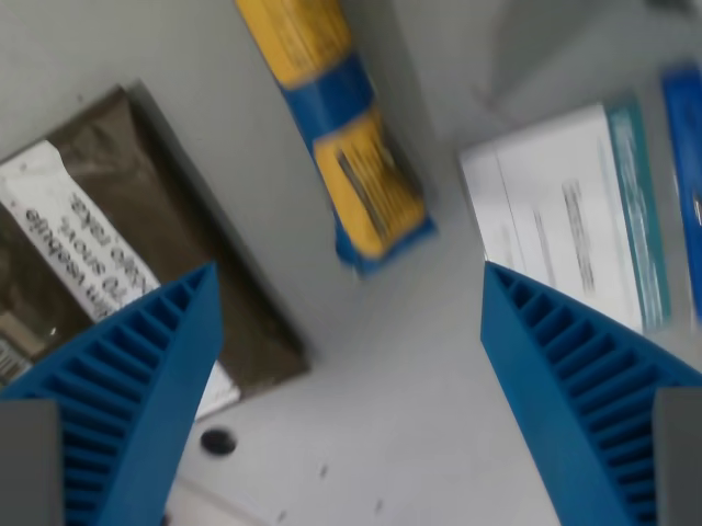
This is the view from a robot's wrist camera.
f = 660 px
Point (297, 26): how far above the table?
3.5 cm

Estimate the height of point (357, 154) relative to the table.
3.2 cm

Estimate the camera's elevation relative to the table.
27.0 cm

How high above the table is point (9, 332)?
2.0 cm

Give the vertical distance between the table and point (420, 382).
0.0 cm

